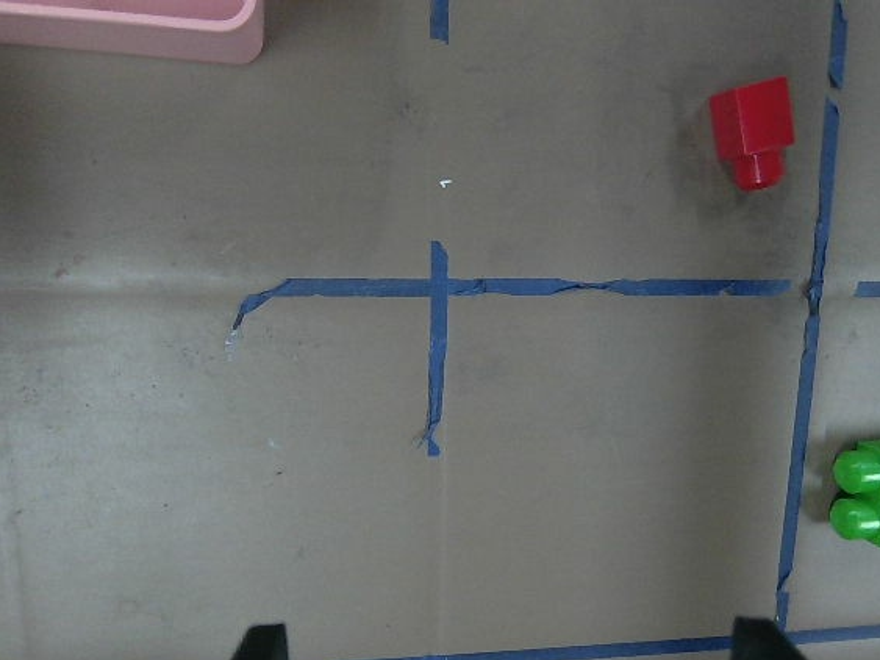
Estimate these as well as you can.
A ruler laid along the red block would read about six centimetres.
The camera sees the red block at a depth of forty centimetres.
